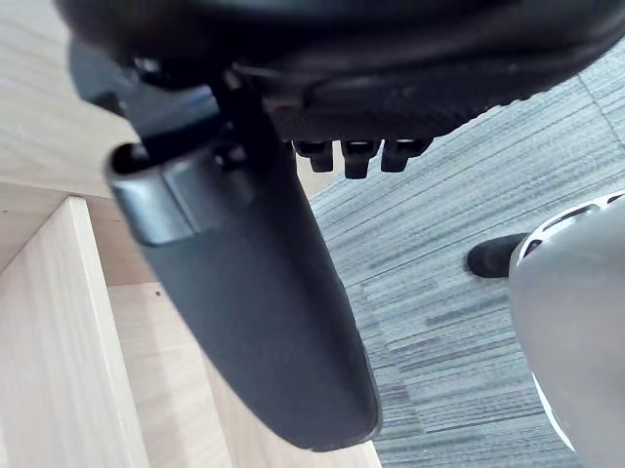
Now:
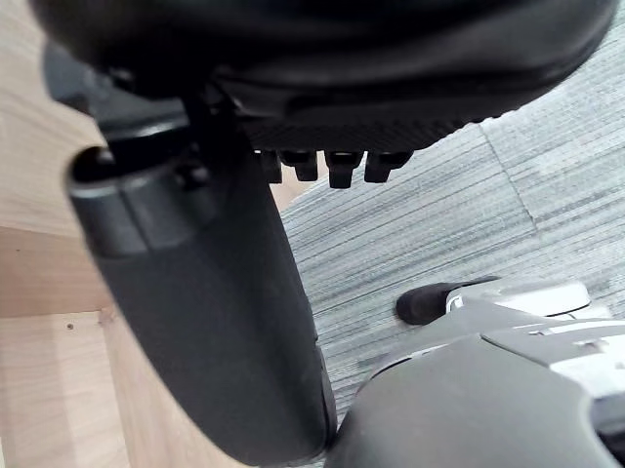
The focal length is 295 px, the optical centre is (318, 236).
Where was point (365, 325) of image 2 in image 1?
[433, 283]
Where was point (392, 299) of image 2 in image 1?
[462, 255]
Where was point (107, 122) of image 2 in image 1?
on the gripper
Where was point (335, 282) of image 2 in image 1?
[399, 241]
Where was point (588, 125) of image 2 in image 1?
out of view
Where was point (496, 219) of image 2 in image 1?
[586, 159]
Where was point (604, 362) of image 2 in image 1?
out of view
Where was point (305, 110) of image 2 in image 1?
on the gripper
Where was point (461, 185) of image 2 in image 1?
[542, 124]
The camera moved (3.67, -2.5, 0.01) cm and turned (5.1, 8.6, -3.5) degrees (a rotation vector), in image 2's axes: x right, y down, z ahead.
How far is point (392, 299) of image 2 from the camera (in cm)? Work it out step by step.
Match in image 1: (462, 255)
Lens distortion: small
Without the rotation = (462, 255) rotated by (-5.1, -8.6, 3.5) degrees = (410, 287)
Shift in x = 410 − 392 = 18 px
Pixels from centre = 410 − 318 = 92 px
Depth = (focal length × move right − pixels from centre × move ahead) / shift = (295 × 3.67 − 92 × 0.01) / 18 = (1082.65 − 0.92) / 18 = 1081.73 / 18 = 60.1 cm
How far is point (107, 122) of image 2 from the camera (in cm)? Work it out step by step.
Match in image 1: it moves with the camera, so can't triangulate
Depth by eye ≈ 4.9 cm
